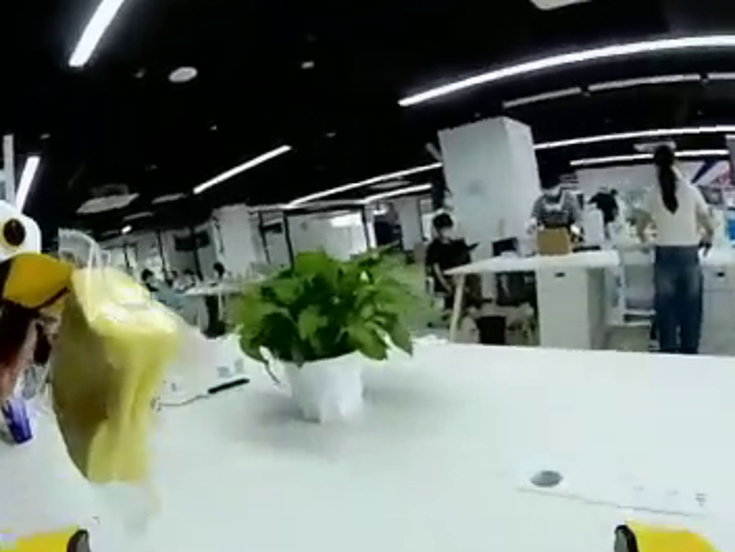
From this vantage point, how far off is pixel x=531, y=46? Roughly is fine.
=> Depth: 333 centimeters.
which is nearer, pixel x=623, y=259 or pixel x=559, y=415
=> That's pixel x=559, y=415.
Judging by depth only, is pixel x=692, y=407 nearer to the viewer than pixel x=548, y=305?
=> Yes
camera to pixel x=542, y=323 distance pls
Roughly is fine.
=> Around 308 centimeters.
please estimate depth for pixel x=288, y=311
Roughly is fine.
=> Looks like 75 centimeters.
how far apart pixel x=559, y=415 and pixel x=288, y=311
Roughly is fine.
=> 50 centimeters or so.
Distance between pixel x=548, y=305 and pixel x=623, y=259 please
Roughly is fine.
=> About 67 centimeters.
